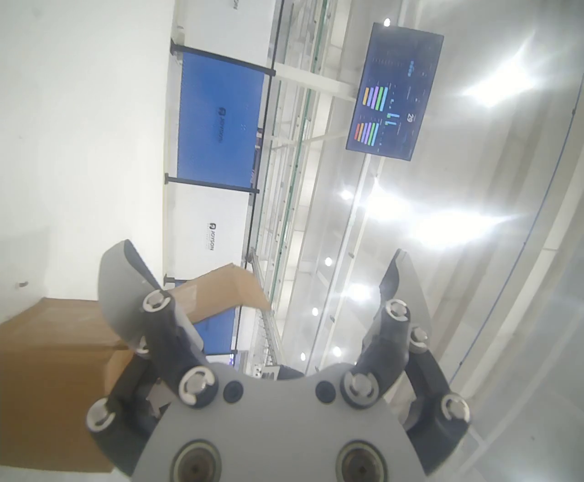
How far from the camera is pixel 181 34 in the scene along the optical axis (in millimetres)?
2333

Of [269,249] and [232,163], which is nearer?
[232,163]

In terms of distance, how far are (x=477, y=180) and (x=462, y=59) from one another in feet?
6.780

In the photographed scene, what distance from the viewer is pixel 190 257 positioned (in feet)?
10.493

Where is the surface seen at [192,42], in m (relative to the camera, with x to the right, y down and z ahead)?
(-1.056, -2.282, 2.376)

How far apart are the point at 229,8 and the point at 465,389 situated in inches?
299.84

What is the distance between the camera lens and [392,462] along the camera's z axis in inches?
1.83

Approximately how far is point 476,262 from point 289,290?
188.50 inches

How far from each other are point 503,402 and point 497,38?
6.398 metres

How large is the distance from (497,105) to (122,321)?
17.862 feet

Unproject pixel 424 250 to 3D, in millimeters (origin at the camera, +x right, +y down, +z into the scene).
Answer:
(2931, 199, 4477)

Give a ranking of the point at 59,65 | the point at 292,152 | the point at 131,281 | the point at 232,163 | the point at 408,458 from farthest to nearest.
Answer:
the point at 292,152, the point at 232,163, the point at 59,65, the point at 131,281, the point at 408,458

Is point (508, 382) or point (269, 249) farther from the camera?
point (269, 249)

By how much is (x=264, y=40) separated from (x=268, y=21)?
21.8cm

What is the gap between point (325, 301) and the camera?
5744 millimetres

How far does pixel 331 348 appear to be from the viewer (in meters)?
5.964

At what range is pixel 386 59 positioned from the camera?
100.12 inches

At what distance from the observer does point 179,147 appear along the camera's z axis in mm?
2710

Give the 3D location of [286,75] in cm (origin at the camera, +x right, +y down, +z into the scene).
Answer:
(3.5, -232.4, 299.8)

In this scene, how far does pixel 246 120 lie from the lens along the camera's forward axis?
2744 mm

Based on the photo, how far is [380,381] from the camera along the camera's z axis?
0.065 m

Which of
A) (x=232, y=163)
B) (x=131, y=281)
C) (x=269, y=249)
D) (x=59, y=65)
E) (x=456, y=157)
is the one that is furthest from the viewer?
(x=269, y=249)
